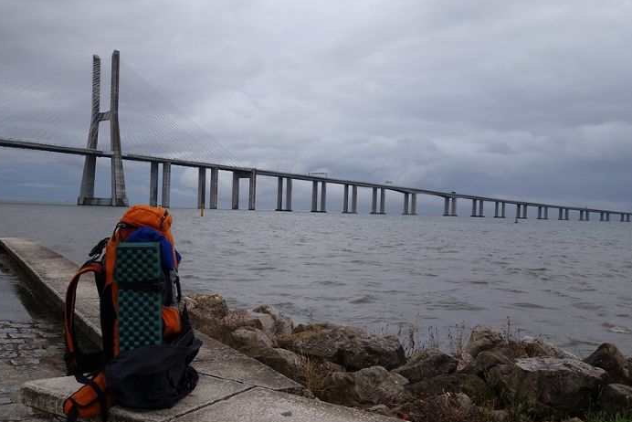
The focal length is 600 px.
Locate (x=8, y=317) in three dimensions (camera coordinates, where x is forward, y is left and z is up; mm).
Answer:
(6220, 3291, -1141)

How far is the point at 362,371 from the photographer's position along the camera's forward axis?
188 inches

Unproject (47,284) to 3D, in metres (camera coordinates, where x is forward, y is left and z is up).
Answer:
(7.09, 3.27, -0.89)

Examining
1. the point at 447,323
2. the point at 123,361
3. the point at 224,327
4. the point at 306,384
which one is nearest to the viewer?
the point at 123,361

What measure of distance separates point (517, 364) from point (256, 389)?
2.62 m

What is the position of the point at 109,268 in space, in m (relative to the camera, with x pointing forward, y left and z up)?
(2.95, 1.04, -0.29)

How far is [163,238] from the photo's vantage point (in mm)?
2988

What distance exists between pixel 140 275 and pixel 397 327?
7.92m

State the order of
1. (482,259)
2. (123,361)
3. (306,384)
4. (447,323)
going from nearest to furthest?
(123,361) < (306,384) < (447,323) < (482,259)

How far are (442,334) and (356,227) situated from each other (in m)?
50.9

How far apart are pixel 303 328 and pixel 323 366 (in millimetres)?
2789

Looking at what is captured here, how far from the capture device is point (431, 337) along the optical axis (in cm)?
939

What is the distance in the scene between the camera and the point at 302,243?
3229 cm

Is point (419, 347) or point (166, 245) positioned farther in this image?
point (419, 347)

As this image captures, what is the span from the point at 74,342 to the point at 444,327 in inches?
325

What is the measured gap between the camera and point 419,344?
888 cm

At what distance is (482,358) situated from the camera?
550 centimetres

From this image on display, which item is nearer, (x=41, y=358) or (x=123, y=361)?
(x=123, y=361)

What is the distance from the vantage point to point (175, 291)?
3165mm

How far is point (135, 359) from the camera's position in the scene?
280 cm

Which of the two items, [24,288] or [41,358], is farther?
[24,288]

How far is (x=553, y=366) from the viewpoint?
4823 millimetres

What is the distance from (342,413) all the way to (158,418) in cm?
90
